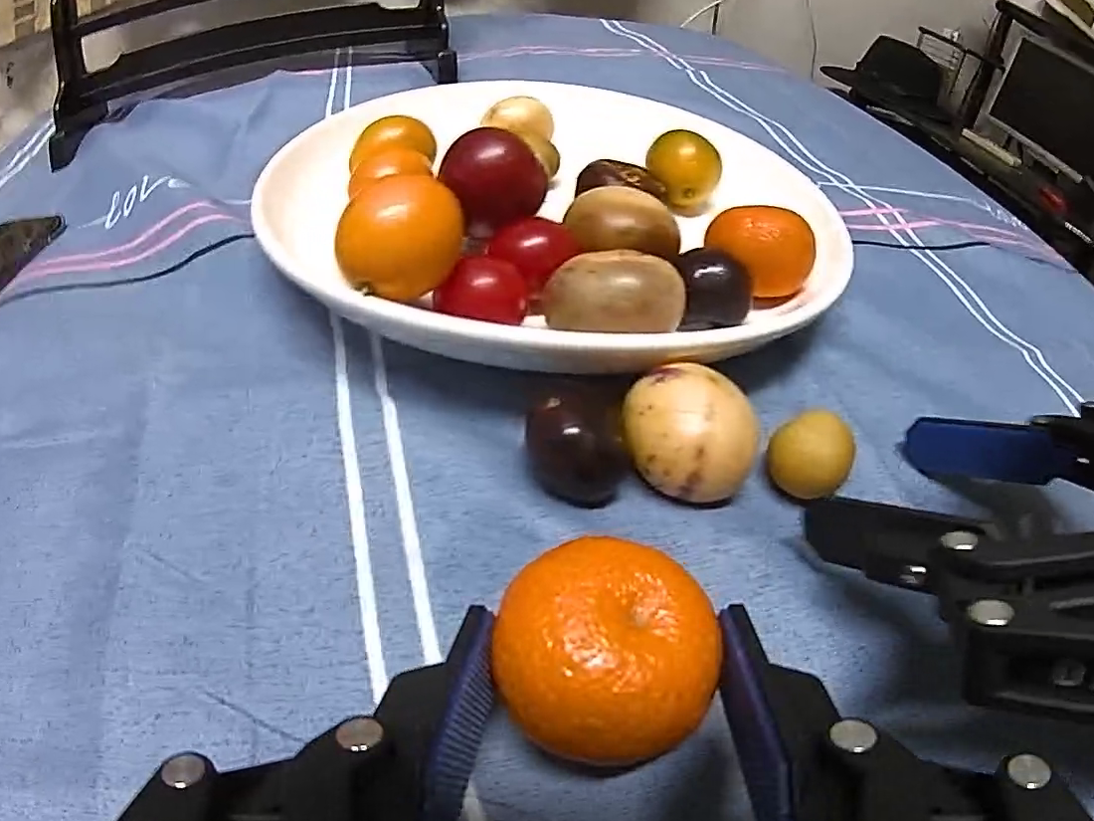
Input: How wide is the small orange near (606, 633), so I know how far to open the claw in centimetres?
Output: 4.2 cm
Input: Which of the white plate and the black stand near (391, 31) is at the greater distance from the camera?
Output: the black stand
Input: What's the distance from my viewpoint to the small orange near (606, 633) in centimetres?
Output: 10.2 cm
